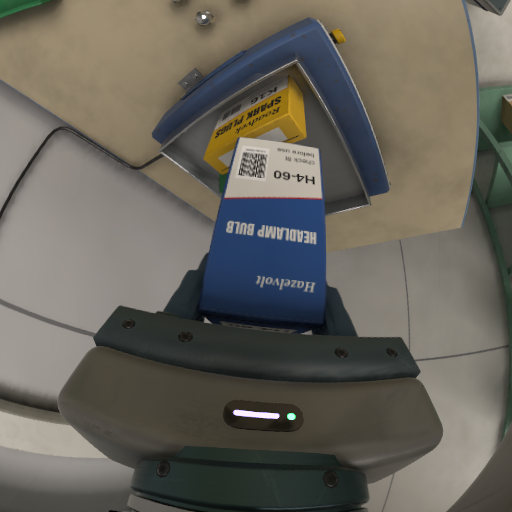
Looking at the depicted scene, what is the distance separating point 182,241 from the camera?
59.5cm

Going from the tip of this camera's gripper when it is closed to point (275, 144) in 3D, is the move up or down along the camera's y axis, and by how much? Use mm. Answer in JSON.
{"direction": "up", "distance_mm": 86}

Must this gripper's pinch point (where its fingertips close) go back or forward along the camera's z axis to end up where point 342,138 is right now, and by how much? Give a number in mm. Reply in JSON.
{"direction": "forward", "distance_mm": 75}

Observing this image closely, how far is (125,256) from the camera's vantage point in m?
0.46

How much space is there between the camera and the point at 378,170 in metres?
0.31

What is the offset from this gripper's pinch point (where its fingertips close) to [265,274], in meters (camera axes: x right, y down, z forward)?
(0.000, -0.002, -0.055)

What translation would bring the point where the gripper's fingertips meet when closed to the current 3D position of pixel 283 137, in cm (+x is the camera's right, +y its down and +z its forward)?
(1.9, -11.3, 1.9)

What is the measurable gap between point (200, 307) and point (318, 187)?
0.10 meters

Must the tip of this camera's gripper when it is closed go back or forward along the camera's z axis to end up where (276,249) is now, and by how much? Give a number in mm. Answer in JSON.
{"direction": "back", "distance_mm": 49}

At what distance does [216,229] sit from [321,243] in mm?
55

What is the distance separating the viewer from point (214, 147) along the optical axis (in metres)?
0.21

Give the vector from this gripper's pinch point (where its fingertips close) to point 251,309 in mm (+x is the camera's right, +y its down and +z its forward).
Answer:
(-7, 13, -62)

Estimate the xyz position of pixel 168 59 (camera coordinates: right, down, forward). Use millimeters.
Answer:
(-128, -288, 237)

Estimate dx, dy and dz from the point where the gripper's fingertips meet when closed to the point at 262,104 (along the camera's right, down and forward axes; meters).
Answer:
(0.002, -0.157, 0.029)

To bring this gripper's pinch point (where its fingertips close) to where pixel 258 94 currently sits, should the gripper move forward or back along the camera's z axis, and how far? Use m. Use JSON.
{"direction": "forward", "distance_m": 0.047}

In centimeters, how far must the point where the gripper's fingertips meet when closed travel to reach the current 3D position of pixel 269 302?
6.1

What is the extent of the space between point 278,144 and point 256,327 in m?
0.12

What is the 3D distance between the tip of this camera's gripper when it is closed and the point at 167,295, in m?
0.44

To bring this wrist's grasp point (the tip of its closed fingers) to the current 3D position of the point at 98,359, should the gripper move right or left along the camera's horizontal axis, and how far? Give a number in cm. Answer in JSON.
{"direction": "left", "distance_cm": 4.9}

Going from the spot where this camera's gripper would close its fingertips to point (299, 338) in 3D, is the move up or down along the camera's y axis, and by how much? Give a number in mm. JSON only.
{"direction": "down", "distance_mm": 17}
